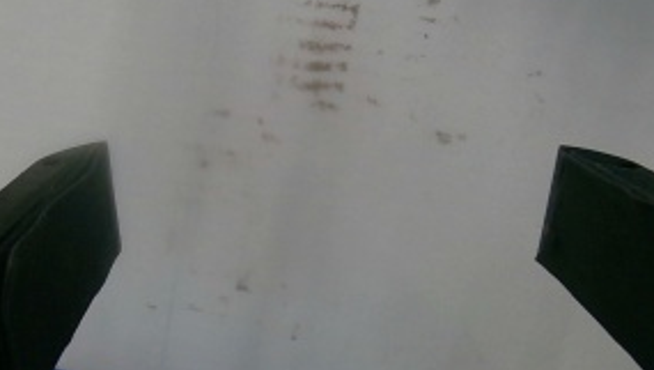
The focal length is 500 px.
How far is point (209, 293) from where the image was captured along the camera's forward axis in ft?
0.970

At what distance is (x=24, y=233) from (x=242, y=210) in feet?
0.740

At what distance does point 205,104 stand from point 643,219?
9.58 inches

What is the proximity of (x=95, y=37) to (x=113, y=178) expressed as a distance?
84mm

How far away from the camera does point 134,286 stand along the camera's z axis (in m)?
0.296

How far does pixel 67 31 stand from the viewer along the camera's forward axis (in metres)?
0.276

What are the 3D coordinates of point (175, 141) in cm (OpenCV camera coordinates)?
(-8.9, -2.6, 28.4)

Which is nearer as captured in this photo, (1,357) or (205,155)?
(1,357)

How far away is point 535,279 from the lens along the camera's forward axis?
0.951ft

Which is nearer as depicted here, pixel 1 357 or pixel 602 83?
pixel 1 357

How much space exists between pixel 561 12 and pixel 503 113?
2.38 inches

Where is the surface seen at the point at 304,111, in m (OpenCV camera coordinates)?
(-0.013, -0.042, 0.280)

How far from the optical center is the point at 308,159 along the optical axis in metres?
0.284

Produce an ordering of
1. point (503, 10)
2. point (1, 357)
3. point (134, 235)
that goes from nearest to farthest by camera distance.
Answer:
1. point (1, 357)
2. point (503, 10)
3. point (134, 235)

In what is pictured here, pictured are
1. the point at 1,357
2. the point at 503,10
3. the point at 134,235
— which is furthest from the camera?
the point at 134,235

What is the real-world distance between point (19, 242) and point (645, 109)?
30.2 cm

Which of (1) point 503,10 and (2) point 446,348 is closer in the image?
(1) point 503,10

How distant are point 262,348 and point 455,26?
21.4 cm

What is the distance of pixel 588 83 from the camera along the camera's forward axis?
0.902 ft

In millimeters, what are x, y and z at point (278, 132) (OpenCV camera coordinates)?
(-28, -30, 282)

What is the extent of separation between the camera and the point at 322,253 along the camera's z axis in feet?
0.954

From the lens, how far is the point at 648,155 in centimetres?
27.9

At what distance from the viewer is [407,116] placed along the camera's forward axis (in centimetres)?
27.9
